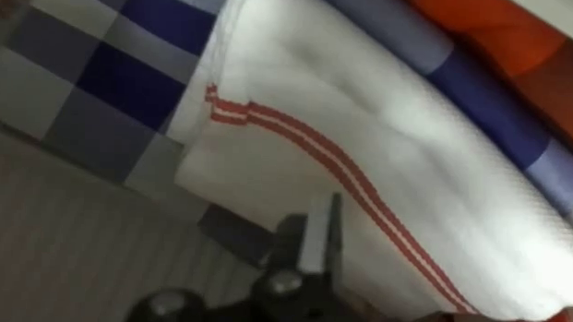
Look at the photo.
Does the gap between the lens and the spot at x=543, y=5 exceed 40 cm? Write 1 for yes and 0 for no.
0

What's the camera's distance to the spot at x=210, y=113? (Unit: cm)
I'd say 28.9 cm.

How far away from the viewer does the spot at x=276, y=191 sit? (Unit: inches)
Roughly 12.2 in from the viewpoint.

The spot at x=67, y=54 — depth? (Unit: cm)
Maybe 32.6 cm.

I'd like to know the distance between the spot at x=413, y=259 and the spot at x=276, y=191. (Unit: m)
Just about 0.073 m.

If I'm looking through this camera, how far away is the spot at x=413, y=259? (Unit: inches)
Close to 10.5 in.

